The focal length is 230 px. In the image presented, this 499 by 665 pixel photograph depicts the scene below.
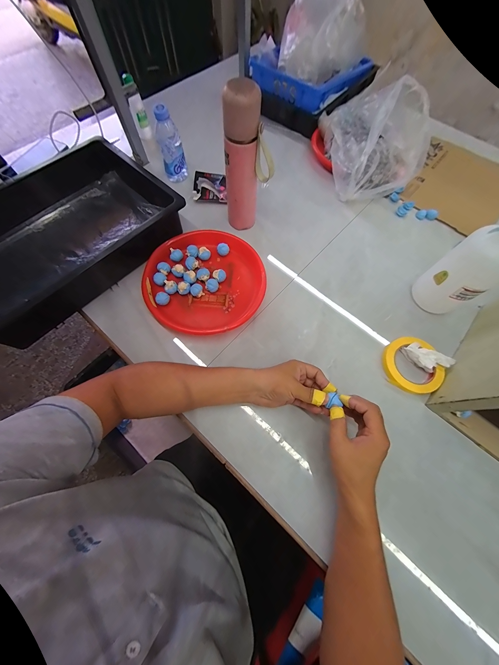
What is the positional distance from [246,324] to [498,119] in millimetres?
1998

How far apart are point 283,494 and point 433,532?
24.7 cm

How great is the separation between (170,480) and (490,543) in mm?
542

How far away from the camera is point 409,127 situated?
51.4cm

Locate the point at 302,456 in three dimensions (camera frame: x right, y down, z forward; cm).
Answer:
(9.2, 21.4, 40.5)

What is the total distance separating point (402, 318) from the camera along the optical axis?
50.0 cm

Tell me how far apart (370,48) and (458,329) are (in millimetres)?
1971

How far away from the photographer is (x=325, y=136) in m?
0.648

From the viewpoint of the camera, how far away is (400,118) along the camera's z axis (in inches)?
22.39

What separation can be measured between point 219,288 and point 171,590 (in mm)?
462

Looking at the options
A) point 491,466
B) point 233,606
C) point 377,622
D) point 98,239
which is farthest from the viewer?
point 98,239

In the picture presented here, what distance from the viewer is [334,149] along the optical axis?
2.015 ft

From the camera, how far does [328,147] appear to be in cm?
64.1

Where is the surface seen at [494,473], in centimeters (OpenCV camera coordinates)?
(41.1, 23.6, 39.3)

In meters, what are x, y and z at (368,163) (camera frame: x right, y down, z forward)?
(0.301, -0.429, 0.594)

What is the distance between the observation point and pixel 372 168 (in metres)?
0.593

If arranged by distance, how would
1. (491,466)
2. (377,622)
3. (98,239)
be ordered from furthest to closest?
(98,239) > (491,466) > (377,622)

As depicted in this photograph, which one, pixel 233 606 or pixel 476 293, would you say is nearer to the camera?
pixel 233 606

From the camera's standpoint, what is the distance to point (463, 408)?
36.8 centimetres

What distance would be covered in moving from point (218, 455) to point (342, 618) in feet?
0.815

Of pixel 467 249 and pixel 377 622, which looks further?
pixel 467 249

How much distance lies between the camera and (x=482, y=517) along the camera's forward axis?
1.224ft
